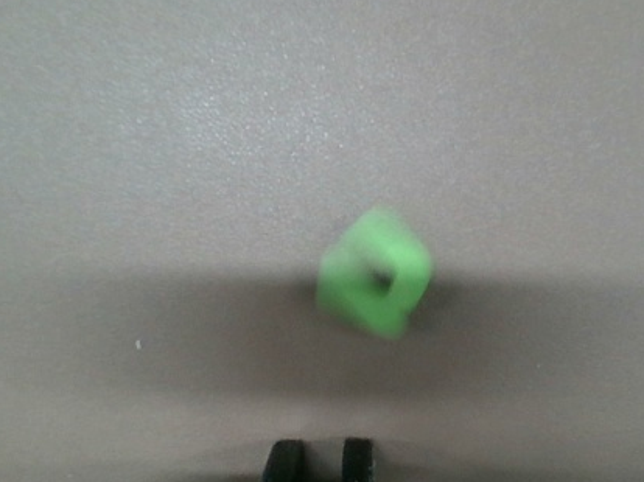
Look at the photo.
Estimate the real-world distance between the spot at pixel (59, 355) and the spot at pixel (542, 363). 12.5 cm
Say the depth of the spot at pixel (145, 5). 15.4 cm
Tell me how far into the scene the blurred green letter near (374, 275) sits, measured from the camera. 15.5 cm
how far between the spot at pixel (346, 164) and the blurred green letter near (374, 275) 2.9 cm
